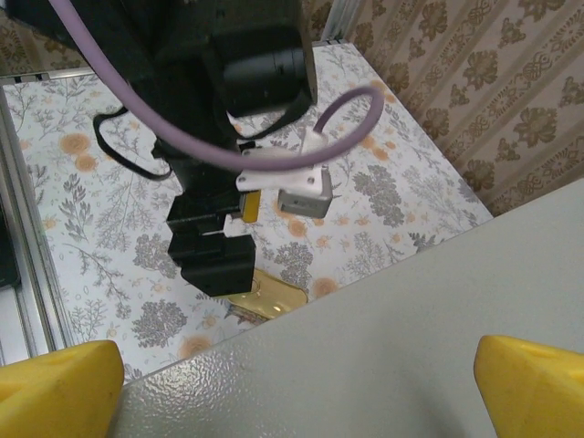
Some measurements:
The spot at pixel 16,416 is at a depth of 6.0 cm.
The photo places the spot at pixel 38,330 at a depth of 39.9 cm.
The estimated depth of the spot at pixel 225,387 from the camera is 10.7 cm.
The distance from the camera to the spot at pixel 398,416 is 11.6 cm.
A string stretched from the spot at pixel 271,198 to the spot at pixel 38,330 would measure 34.5 cm.
From where the picture was taken, the spot at pixel 271,198 is about 57.2 cm away.
Along the camera's viewing axis, the spot at pixel 410,89 is 78.0 cm out.
